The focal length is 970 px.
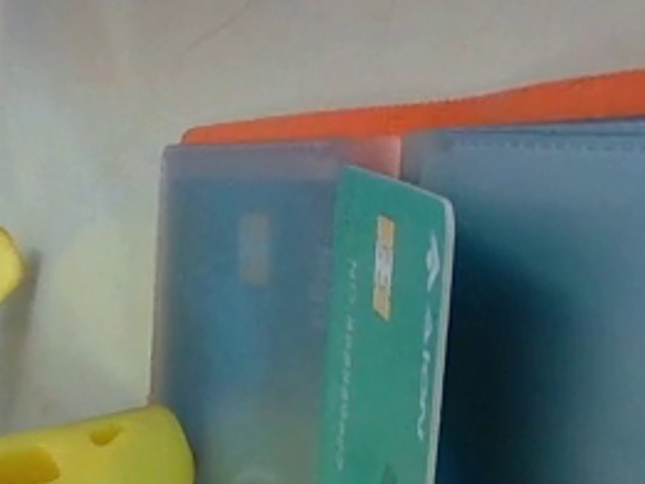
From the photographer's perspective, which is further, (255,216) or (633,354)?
(255,216)

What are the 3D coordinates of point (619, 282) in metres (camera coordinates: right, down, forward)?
(0.028, 0.004, 0.091)

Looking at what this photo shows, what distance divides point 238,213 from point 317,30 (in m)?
0.031

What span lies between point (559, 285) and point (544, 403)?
0.041 ft

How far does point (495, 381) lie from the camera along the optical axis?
10.4cm

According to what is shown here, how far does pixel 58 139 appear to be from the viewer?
0.773ft

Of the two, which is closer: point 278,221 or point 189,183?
point 278,221

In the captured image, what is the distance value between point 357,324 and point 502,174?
0.084 ft

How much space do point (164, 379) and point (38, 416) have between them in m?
0.081

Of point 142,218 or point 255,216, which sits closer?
point 255,216

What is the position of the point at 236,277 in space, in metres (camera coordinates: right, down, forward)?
(-0.013, 0.005, 0.152)

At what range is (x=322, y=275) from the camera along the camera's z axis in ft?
0.435

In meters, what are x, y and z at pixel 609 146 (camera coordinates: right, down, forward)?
(0.028, -0.009, 0.092)

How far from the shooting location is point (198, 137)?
0.586ft

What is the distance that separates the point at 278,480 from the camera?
141mm

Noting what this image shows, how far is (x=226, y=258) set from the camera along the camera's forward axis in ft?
0.508

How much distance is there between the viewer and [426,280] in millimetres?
97

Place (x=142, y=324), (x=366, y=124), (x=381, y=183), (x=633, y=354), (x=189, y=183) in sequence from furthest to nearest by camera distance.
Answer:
(x=142, y=324) → (x=189, y=183) → (x=366, y=124) → (x=381, y=183) → (x=633, y=354)

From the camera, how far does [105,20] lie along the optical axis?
0.215 metres

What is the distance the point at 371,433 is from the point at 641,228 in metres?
0.039

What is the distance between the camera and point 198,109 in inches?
7.07

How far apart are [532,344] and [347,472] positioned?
0.030 meters

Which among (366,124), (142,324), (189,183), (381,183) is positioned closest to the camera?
(381,183)
